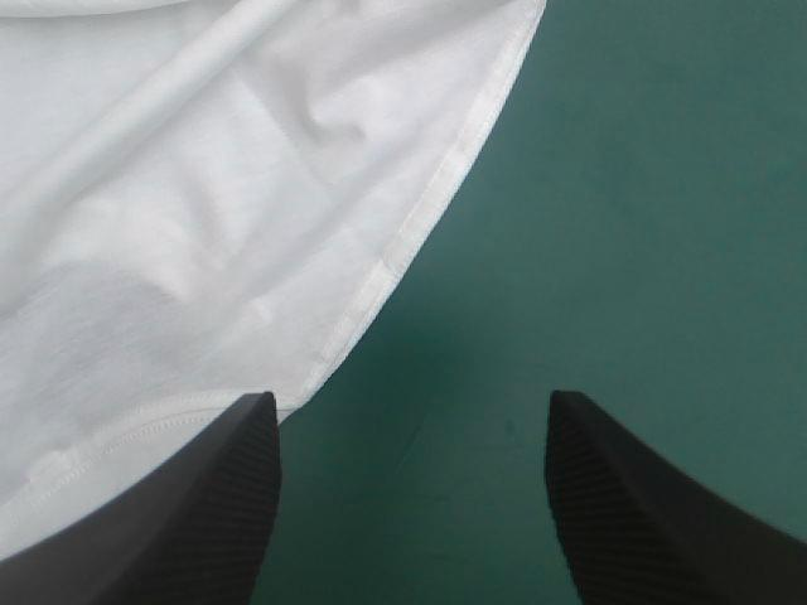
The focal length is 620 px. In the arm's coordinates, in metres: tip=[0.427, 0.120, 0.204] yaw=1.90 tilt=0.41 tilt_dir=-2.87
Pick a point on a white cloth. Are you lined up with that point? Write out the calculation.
White cloth: pixel (231, 170)
Going straight down, the gripper lands at: (396, 372)
Offset right in the picture ~ -0.063 m
Offset up in the picture ~ 0.073 m
Picture right, in the arm's axes = (cos(yaw), sin(yaw)) = (cos(1.90), sin(1.90)) = (-0.323, 0.946)
Picture up, in the arm's axes = (-sin(yaw), cos(yaw)) = (-0.946, -0.323)
Move = offset right * picture right + offset up * picture up = -0.063 * (-0.323, 0.946) + 0.073 * (-0.946, -0.323) = (-0.049, -0.083) m
Target = tip + move = (0.427, 0.120) + (-0.049, -0.083) = (0.378, 0.037) m
Distance to move = sqrt((-0.049)**2 + (-0.083)**2) = 0.096 m
Lined up (within 0.02 m)? 0.096 >= 0.02, so no
